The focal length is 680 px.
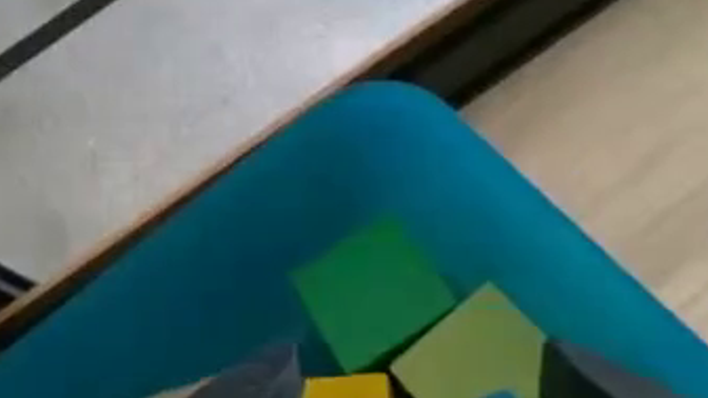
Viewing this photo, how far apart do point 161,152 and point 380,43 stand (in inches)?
18.20

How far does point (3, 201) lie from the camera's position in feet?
4.371

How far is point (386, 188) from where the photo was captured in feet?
0.512

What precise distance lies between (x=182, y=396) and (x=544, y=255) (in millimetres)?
88

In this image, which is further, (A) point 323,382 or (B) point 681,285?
(B) point 681,285

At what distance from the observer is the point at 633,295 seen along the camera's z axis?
11.4 cm

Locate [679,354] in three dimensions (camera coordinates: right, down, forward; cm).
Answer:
(5.3, 2.6, 11.0)

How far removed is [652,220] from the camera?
0.606 feet

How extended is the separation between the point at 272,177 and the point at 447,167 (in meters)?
0.036

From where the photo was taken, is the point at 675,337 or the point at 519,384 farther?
the point at 519,384

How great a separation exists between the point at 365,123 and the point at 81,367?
79 millimetres

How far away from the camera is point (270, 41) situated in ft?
4.494

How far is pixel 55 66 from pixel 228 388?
155.4 centimetres

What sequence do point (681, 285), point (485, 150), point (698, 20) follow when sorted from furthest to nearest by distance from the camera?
point (698, 20) → point (681, 285) → point (485, 150)

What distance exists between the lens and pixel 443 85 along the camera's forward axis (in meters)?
0.205

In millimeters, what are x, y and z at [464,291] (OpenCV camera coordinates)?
(25, 22, 156)

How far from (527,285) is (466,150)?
31 mm

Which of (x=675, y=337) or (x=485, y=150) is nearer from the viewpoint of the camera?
(x=675, y=337)

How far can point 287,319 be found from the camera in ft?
0.535

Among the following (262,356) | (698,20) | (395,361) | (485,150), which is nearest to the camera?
(262,356)

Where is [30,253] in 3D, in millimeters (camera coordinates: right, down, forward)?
(-606, 103, 1258)

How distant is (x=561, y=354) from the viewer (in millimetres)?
96

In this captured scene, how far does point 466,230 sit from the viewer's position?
5.78 inches
